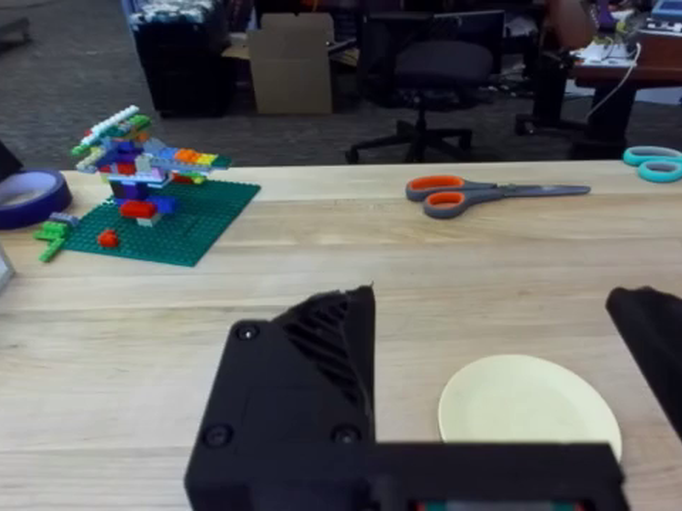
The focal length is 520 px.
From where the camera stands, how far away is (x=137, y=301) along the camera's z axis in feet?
1.536

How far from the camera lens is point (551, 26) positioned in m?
1.595

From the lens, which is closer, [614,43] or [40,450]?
[40,450]

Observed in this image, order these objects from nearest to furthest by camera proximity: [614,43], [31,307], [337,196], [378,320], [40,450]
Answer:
[40,450] → [378,320] → [31,307] → [337,196] → [614,43]

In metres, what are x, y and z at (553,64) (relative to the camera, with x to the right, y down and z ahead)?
(0.598, -0.537, 1.424)

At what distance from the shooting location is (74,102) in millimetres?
3662

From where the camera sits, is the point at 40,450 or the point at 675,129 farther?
the point at 675,129

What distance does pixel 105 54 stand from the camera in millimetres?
4644

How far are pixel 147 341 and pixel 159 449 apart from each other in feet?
0.352

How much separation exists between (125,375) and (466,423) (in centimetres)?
25.1

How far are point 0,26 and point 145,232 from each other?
546.0cm

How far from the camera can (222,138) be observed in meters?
3.042

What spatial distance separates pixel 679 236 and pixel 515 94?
314.0 cm

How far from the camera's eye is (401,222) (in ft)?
1.803

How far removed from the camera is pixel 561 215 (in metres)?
0.542

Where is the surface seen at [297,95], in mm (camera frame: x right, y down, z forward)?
(-260, -976, 3197)

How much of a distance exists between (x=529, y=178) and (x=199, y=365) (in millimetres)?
436

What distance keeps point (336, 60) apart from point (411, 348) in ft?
10.131

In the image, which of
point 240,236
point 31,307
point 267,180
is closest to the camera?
point 31,307

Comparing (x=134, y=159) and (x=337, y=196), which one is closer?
(x=134, y=159)

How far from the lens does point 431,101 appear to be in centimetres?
220.4

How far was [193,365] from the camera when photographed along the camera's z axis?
15.79 inches

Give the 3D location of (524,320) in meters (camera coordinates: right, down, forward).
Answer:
(0.152, 0.053, 0.416)
